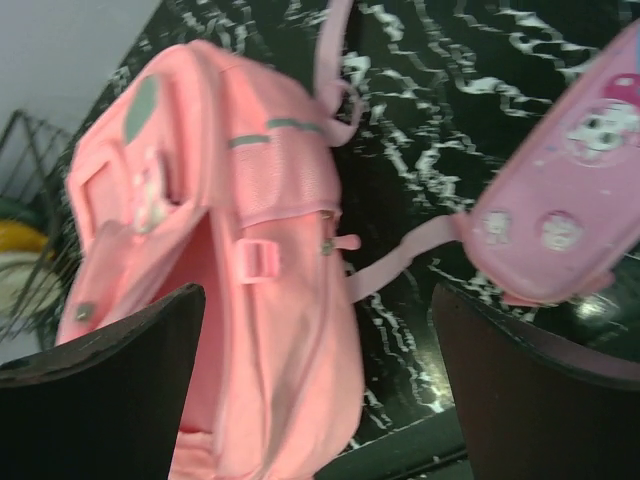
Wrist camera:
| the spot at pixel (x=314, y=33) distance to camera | 45.2 centimeters. |
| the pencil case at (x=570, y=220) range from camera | 27.8 centimeters. |
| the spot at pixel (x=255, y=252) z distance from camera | 29.8 centimeters. |
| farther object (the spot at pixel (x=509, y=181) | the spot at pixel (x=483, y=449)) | The spot at pixel (x=509, y=181). |
